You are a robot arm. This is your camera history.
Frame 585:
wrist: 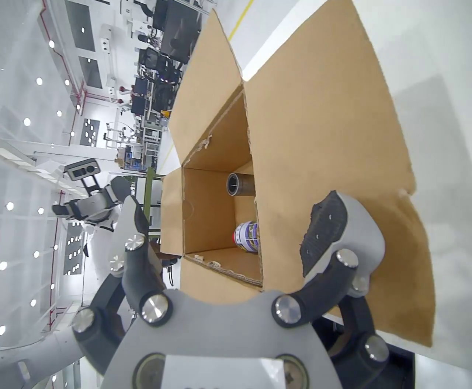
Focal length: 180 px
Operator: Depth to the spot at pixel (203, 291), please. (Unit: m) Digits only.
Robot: 0.29
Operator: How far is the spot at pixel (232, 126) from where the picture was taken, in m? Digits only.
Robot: 0.29
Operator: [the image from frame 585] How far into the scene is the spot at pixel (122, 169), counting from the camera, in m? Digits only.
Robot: 5.38
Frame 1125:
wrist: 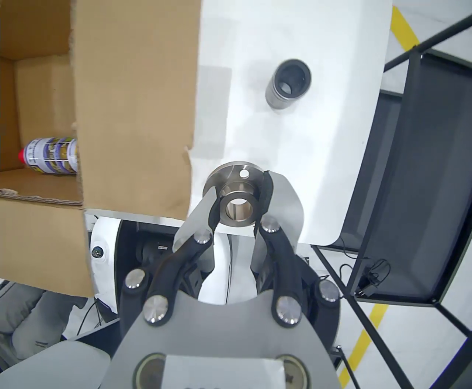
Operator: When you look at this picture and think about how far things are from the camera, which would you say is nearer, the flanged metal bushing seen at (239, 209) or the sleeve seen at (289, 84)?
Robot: flanged metal bushing
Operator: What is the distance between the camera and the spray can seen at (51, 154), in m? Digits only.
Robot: 0.26
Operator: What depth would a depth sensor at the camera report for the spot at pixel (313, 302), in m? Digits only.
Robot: 0.07
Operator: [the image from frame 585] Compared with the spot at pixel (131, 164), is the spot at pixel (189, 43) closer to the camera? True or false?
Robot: True
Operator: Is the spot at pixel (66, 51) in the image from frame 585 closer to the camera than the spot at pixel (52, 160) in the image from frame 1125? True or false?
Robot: False
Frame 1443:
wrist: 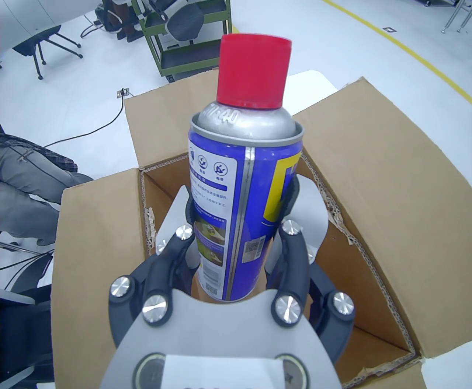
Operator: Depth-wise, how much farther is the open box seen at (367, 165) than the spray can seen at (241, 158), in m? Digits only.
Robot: 0.12
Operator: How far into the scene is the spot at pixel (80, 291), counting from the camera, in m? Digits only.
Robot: 0.18
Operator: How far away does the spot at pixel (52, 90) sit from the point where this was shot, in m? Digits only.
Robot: 1.54
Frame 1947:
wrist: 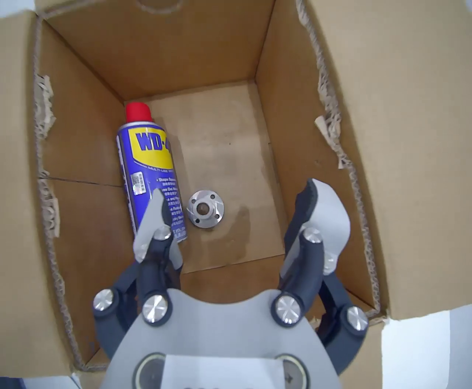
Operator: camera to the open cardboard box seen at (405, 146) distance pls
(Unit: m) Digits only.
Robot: 0.11
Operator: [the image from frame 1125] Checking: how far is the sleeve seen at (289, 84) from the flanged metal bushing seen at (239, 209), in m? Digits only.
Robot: 0.23
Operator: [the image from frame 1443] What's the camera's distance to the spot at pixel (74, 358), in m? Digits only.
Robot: 0.15
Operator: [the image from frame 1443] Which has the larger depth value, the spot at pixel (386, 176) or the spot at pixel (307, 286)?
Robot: spot at pixel (386, 176)
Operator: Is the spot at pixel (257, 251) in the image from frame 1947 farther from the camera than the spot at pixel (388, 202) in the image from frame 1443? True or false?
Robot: True
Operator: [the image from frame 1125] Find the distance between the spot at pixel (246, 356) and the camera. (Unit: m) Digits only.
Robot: 0.05
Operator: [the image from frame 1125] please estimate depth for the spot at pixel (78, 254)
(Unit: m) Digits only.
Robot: 0.19
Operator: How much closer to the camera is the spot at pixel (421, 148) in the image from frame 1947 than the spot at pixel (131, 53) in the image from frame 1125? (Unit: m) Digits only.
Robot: 0.03
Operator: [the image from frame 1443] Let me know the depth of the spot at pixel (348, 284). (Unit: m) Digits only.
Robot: 0.22
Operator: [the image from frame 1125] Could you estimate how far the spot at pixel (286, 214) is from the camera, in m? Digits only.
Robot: 0.09
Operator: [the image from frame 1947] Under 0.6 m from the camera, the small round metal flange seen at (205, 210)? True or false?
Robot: True
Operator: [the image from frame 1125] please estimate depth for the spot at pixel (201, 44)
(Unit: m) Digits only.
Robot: 0.28
